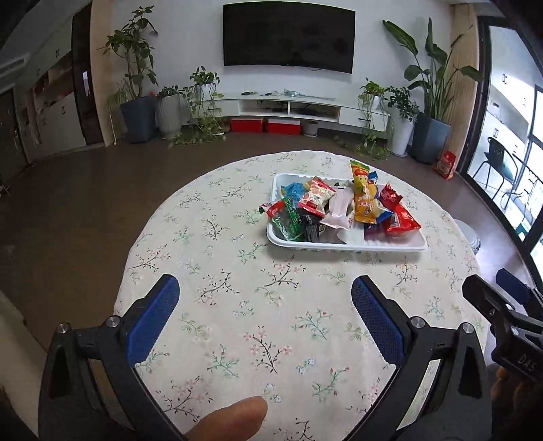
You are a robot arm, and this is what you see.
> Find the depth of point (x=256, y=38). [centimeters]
Point (x=256, y=38) appears at a camera distance of 151.9 centimeters.
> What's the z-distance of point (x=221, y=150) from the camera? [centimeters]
Point (x=221, y=150) lies at roughly 189.7 centimeters from the camera.
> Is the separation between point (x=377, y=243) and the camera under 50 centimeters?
yes
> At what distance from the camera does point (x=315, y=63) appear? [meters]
The depth of point (x=315, y=63) is 1.676 meters.
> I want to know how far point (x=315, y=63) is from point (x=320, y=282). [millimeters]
A string stretched from point (x=315, y=63) to point (x=320, y=282) would measure 2240 millimeters.
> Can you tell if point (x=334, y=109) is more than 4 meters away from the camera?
no
